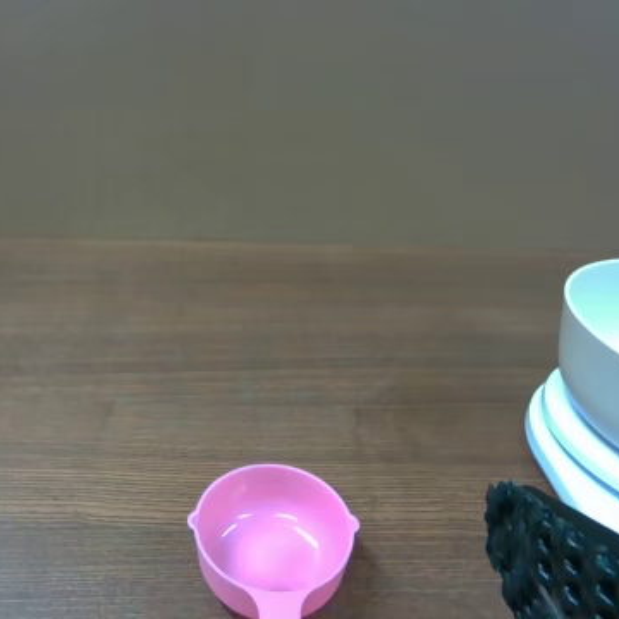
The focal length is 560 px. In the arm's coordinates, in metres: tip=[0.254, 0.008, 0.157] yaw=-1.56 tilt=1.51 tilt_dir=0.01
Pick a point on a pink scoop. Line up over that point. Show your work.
Pink scoop: at (274, 525)
Going straight down, the gripper lands: below the image
Offset right in the image ~ 0.019 m
Offset up in the image ~ 0.130 m
Image right, in the arm's axes = (cos(yaw), sin(yaw)) = (cos(-1.56), sin(-1.56)) = (0.011, -1.000)
Image up, in the arm's axes = (-sin(yaw), cos(yaw)) = (1.000, 0.011)
Move = offset right * image right + offset up * image up = 0.019 * (0.011, -1.000) + 0.130 * (1.000, 0.011) = (0.130, -0.018) m
Target = tip + move = (0.254, 0.008) + (0.130, -0.018) = (0.384, -0.010) m
Distance to move = sqrt(0.130**2 + (-0.018)**2) = 0.131 m
Lined up before moving (within 0.02 m)? 0.131 >= 0.02, so no
